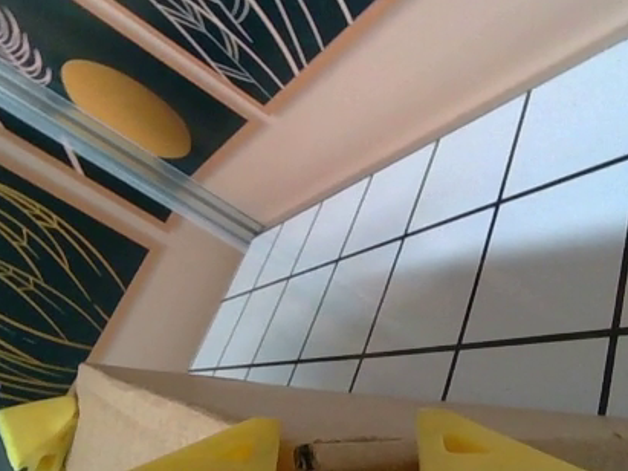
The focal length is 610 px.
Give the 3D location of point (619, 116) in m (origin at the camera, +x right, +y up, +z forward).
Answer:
(0.169, 0.065, 0.325)

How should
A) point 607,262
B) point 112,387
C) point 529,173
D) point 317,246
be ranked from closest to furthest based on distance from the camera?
1. point 112,387
2. point 607,262
3. point 529,173
4. point 317,246

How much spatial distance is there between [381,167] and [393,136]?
32 mm

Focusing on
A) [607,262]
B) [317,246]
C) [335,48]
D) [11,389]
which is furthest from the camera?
[11,389]

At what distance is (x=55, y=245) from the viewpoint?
0.793m

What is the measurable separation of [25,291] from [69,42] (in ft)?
1.019

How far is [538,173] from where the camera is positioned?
0.360m

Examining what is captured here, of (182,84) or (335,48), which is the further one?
(182,84)

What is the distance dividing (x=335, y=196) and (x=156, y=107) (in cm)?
25.1

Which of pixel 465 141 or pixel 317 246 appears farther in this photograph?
pixel 317 246

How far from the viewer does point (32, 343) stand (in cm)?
75.5

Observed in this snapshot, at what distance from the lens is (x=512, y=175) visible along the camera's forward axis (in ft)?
1.257

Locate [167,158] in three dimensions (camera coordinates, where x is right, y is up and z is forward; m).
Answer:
(-0.200, 0.106, 0.833)

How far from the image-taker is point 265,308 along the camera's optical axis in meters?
0.653

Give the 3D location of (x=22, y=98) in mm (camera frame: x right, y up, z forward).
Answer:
(-382, 180, 798)

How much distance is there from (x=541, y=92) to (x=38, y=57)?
599mm

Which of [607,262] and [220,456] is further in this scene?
[607,262]

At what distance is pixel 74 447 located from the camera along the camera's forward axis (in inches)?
11.42

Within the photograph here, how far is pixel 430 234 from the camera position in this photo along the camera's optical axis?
0.434 meters

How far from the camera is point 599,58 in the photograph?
0.369m

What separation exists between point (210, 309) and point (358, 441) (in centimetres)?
79.9

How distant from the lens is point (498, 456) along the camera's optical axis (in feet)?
0.248
